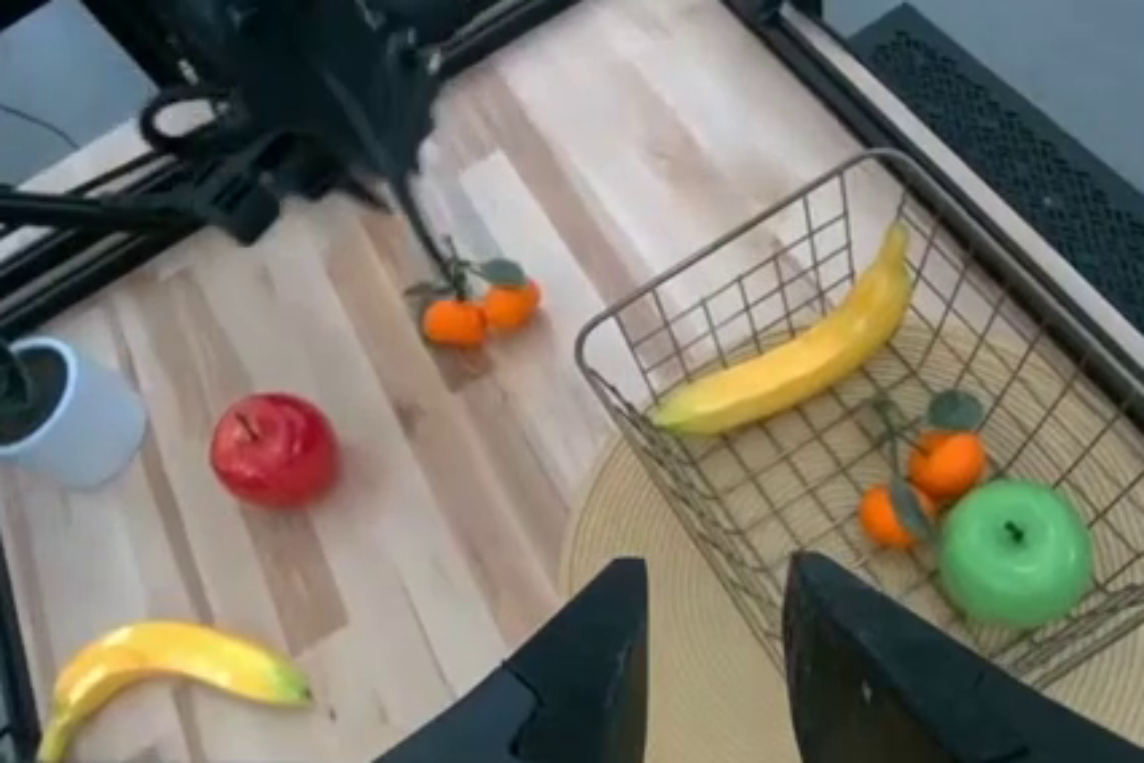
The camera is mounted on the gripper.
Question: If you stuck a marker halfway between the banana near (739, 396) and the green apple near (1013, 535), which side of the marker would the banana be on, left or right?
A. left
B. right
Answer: A

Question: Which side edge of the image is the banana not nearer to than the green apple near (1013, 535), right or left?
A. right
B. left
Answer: A

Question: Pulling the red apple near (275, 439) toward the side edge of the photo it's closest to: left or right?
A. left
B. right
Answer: A

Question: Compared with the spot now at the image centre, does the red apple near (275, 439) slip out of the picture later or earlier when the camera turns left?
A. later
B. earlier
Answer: A

